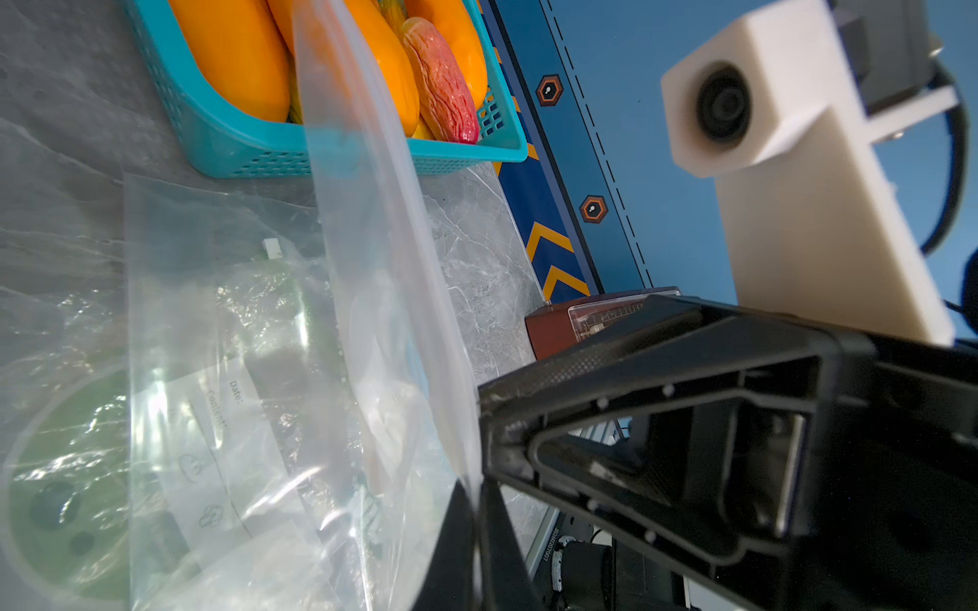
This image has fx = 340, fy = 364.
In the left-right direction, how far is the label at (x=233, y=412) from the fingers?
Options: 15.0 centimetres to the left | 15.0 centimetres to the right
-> 15.0 centimetres to the left
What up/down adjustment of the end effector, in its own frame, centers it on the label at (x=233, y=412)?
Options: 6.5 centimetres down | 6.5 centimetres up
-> 6.5 centimetres down
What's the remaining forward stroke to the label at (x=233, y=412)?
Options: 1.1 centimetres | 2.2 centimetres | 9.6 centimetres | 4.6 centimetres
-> 9.6 centimetres
